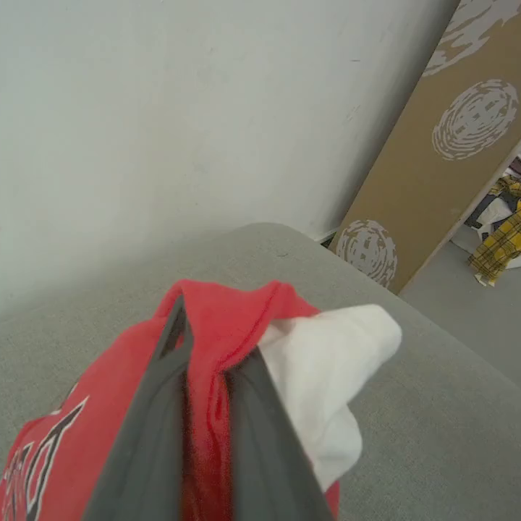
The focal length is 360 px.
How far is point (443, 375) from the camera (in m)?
0.44
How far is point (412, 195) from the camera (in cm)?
89.3
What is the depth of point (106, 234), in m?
0.51
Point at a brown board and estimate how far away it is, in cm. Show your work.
Pixel: (454, 145)
Opposite edges: (416, 85), (514, 150)
Apparent size = sqrt((514 - 416)^2 + (150 - 85)^2) = 118 px
Physical size ≈ 22.1 cm
Distance = focal length * physical size / apparent size = 360 * 22.1 / 118 = 67.4 cm
